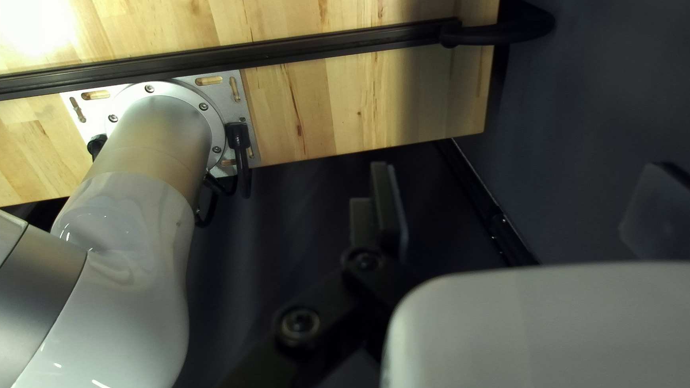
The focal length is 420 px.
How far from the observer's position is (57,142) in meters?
0.467

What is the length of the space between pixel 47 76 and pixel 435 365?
493 mm

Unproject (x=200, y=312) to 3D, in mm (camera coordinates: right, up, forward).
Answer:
(-208, -170, 607)

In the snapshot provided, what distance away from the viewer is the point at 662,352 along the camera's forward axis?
0.064 meters

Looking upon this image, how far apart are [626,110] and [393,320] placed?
16.49 inches

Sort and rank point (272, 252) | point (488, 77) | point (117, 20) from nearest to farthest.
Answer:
point (117, 20)
point (488, 77)
point (272, 252)

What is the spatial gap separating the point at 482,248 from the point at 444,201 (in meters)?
0.115

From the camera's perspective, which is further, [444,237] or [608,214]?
[444,237]

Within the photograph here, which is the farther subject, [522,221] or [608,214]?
[522,221]

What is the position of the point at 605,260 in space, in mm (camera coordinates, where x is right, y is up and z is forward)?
(279, -71, 455)

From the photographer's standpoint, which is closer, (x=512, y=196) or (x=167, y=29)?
(x=167, y=29)

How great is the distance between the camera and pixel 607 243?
451 millimetres

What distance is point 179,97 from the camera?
1.432ft

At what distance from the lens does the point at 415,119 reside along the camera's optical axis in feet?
1.670

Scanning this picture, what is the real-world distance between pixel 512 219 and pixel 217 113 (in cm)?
44.3

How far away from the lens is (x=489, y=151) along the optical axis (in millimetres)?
660

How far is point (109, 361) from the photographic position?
0.237 metres

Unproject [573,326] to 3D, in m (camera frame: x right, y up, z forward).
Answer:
(0.037, -0.021, 0.069)

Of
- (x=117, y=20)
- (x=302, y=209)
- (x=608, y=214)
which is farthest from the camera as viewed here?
(x=302, y=209)

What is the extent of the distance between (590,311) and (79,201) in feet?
1.130

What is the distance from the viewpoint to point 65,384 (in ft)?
0.759

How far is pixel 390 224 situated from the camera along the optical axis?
0.110 m

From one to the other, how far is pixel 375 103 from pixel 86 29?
0.304 metres
